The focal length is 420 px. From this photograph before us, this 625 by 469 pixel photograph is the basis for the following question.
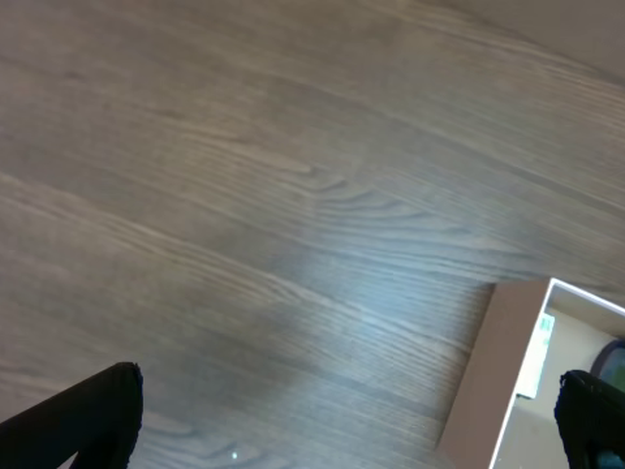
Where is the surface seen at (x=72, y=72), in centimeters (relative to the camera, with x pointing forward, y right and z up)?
(46.3, -24.9, 16.9)

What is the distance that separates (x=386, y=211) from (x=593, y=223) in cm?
24.7

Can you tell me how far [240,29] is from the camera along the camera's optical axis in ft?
1.573

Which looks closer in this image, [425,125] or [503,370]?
[503,370]

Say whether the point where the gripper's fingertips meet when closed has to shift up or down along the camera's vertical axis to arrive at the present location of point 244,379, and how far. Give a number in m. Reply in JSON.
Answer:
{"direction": "down", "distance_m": 0.108}

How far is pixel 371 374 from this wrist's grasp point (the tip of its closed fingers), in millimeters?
352

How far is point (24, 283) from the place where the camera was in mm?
427

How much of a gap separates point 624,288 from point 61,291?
598 mm

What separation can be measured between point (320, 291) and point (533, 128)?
314 millimetres

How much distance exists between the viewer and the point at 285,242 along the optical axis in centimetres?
44.3

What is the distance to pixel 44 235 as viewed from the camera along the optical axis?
0.435 metres

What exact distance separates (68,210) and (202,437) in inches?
10.12

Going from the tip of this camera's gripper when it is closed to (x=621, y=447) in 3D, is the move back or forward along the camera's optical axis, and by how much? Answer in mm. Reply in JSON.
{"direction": "back", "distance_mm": 26}

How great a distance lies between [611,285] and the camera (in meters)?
0.450

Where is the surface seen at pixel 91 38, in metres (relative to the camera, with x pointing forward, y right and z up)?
(0.470, -0.233, 0.208)

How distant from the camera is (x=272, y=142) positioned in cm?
46.0

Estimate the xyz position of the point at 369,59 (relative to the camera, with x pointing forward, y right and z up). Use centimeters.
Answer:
(48.1, 6.6, 20.1)

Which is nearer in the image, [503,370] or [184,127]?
[503,370]

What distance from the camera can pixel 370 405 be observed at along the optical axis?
1.379 feet

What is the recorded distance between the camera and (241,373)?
421mm

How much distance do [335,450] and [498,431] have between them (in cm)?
16.2

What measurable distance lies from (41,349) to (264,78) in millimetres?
348

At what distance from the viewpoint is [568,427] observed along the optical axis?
0.282 ft

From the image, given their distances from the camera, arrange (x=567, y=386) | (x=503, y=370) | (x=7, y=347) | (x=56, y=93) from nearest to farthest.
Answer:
1. (x=567, y=386)
2. (x=503, y=370)
3. (x=7, y=347)
4. (x=56, y=93)

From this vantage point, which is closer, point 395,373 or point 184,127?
point 395,373

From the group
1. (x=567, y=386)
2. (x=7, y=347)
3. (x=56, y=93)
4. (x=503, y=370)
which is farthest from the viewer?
(x=56, y=93)

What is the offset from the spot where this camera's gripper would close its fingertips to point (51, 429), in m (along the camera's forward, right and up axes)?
(-0.023, -0.050, 0.003)
